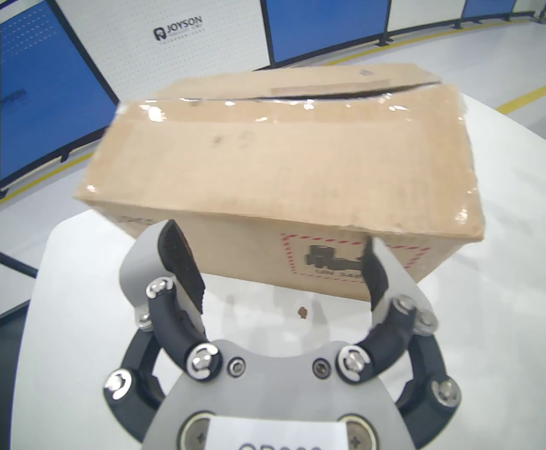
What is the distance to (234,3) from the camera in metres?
1.59

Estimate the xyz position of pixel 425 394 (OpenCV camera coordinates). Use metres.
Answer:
(0.049, 0.058, 0.063)

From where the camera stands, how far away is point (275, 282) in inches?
9.76

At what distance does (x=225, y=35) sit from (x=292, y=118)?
7.570 ft

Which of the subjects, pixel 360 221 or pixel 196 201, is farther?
pixel 196 201

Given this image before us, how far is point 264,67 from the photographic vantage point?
6.747 ft

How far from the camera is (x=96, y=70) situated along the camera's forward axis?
58.35 inches

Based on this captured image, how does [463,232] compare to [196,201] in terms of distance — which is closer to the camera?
[463,232]

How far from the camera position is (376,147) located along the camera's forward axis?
0.13 meters

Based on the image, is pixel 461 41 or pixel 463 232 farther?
pixel 461 41

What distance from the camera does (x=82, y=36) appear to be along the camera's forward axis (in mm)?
1306

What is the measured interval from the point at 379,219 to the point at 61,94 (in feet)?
8.13

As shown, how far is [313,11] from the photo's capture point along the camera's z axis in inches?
72.67

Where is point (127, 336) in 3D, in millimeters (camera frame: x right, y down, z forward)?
(-203, 148, 260)

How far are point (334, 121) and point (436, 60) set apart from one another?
3042mm

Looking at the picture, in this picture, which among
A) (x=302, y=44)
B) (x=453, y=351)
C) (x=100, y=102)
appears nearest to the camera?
(x=453, y=351)

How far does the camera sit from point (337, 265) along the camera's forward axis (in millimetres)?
164

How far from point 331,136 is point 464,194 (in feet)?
0.28

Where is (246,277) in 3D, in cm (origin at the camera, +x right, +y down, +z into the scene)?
(-4.1, 6.7, 26.1)

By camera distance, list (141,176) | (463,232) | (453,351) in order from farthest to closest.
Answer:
(453,351), (141,176), (463,232)

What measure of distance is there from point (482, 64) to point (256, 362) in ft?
11.23

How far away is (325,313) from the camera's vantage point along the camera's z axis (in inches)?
9.37

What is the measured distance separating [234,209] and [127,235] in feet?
1.09
